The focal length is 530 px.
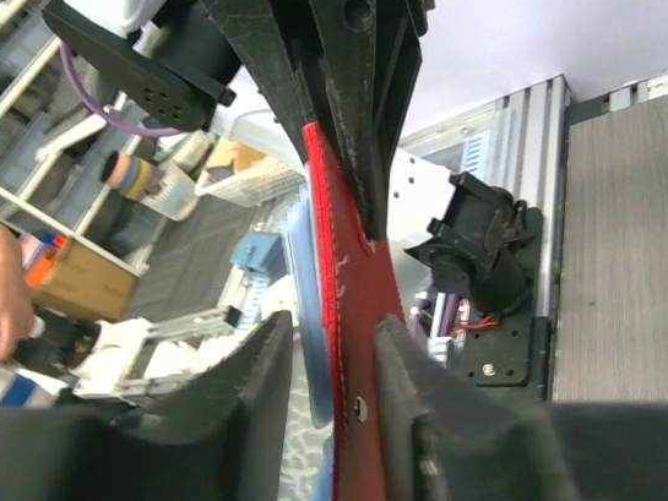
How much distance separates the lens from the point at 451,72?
715 mm

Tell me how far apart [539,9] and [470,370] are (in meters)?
0.42

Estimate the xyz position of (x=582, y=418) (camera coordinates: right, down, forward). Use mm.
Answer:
(16, 11, 33)

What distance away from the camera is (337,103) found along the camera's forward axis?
0.17m

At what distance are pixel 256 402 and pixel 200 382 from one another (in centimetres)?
1.4

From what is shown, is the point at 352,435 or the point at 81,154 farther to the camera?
the point at 81,154

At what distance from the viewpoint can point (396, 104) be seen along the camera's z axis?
0.644 ft

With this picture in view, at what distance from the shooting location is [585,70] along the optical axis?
651 mm

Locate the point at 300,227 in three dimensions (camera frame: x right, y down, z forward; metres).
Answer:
(-0.010, -0.007, 0.157)

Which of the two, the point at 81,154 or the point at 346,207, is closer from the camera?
the point at 346,207

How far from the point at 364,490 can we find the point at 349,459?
0.01 meters

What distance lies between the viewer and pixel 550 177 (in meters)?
0.58

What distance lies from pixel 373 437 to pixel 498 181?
53.9 cm

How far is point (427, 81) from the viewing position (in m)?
0.73

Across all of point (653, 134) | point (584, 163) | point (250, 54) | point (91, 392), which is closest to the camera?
point (250, 54)

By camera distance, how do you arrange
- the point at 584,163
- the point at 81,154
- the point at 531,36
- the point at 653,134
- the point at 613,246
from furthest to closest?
the point at 81,154 → the point at 531,36 → the point at 584,163 → the point at 653,134 → the point at 613,246

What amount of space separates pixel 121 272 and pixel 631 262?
11.720ft

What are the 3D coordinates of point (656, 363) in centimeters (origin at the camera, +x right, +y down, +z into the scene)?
(25.1, 8.8, 40.4)

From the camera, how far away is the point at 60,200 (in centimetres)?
350.3

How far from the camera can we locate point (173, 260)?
3.46m

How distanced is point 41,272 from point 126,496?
3.76 metres

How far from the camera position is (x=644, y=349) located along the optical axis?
0.42 meters

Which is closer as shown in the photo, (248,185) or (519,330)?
(519,330)
